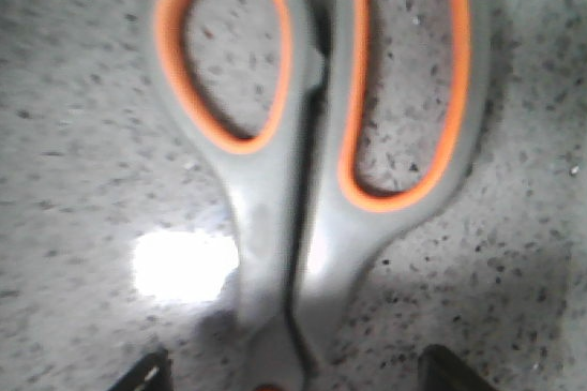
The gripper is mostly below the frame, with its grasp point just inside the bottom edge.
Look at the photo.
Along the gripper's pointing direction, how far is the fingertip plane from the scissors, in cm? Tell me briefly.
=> About 1.7 cm along the axis.
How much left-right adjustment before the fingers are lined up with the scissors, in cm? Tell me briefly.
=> 0.3 cm right.
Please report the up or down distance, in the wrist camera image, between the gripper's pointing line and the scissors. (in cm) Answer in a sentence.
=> Moving 3.2 cm up aligns it.
